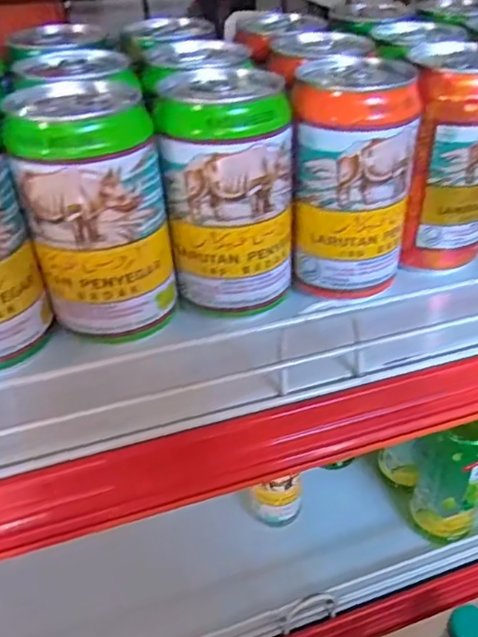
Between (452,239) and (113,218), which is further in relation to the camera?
(452,239)

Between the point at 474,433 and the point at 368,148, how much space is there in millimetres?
233

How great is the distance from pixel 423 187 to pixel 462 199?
0.025 meters

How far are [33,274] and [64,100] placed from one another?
7.9 cm

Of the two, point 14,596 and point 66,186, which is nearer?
point 66,186

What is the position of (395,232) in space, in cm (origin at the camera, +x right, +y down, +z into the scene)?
(8.4, -4.6, 31.0)

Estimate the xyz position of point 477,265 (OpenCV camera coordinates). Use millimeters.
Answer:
(152, -34, 360)

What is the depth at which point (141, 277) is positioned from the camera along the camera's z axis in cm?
28.5

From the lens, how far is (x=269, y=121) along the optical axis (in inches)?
10.63

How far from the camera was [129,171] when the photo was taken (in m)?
0.259

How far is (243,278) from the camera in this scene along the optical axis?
0.299m

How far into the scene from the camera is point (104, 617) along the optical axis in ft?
1.533

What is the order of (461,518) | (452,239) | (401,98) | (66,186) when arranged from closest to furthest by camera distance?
(66,186), (401,98), (452,239), (461,518)

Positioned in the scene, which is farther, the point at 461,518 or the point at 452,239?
the point at 461,518

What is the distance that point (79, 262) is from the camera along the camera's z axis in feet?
0.894

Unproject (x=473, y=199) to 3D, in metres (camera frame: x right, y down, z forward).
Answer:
(0.133, -0.067, 0.325)

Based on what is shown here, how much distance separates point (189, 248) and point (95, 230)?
50 mm

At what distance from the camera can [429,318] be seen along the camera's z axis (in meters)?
0.376

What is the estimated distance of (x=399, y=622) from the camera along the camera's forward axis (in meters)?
0.443

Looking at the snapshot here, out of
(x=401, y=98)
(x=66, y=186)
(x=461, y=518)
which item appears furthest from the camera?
(x=461, y=518)

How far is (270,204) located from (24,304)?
12.7 cm

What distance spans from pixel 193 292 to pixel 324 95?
11.6 cm

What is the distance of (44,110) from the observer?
257 mm
